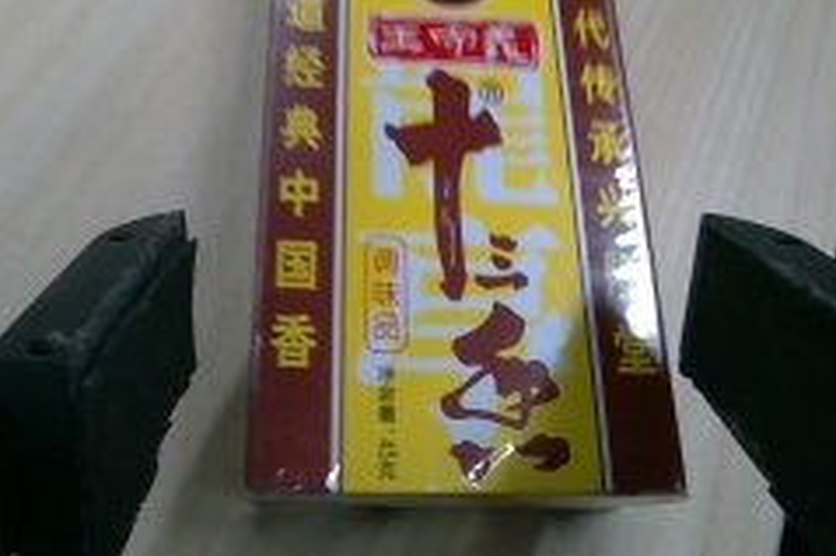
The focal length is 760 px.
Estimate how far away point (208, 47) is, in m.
0.147
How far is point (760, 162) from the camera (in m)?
0.152
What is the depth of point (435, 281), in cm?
10.7
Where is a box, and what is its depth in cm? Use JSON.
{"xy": [463, 382], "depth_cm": 10.2}
